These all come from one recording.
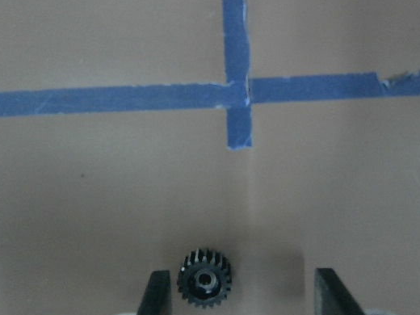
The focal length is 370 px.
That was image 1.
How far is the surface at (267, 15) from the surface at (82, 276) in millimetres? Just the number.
131
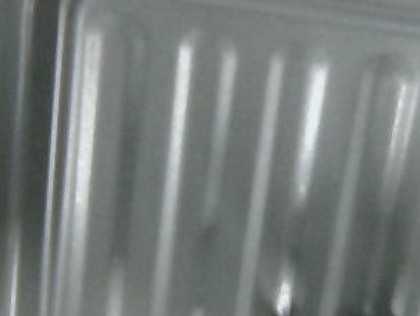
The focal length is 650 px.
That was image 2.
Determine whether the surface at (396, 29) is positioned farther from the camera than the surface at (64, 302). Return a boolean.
false
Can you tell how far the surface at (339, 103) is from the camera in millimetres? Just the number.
142
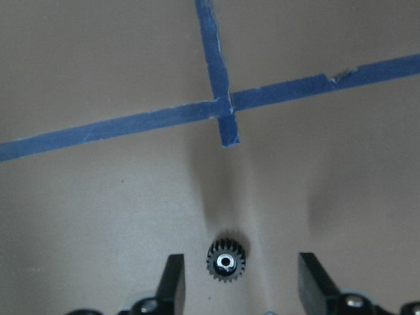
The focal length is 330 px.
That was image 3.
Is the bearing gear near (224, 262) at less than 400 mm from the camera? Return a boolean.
true
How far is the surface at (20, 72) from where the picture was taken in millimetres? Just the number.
182
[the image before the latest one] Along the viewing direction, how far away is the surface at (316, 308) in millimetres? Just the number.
154
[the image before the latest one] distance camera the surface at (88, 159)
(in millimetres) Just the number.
153
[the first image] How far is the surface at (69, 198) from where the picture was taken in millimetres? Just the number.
155
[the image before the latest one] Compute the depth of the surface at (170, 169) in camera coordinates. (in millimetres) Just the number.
151
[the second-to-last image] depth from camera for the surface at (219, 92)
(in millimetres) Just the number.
146
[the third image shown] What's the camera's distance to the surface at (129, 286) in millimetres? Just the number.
198
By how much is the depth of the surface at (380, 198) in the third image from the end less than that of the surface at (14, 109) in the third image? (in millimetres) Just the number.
33
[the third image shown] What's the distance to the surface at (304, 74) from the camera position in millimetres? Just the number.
169
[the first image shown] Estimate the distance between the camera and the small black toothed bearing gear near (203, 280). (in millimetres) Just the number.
152
